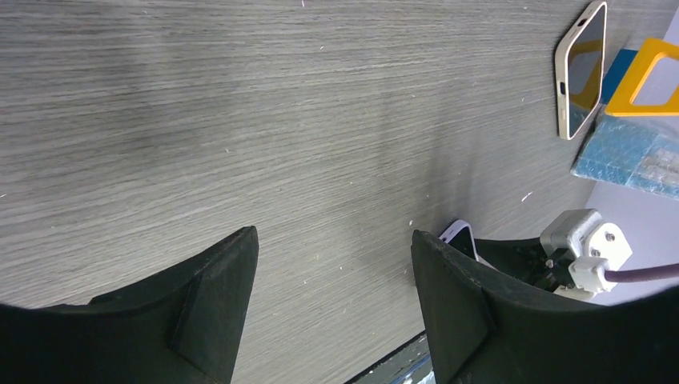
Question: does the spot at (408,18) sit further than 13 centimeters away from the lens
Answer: yes

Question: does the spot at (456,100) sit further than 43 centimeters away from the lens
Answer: no

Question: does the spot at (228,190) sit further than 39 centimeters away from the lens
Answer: no

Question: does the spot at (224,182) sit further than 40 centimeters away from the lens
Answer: no

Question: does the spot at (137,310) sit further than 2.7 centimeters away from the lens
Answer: yes

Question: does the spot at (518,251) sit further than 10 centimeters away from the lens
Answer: yes

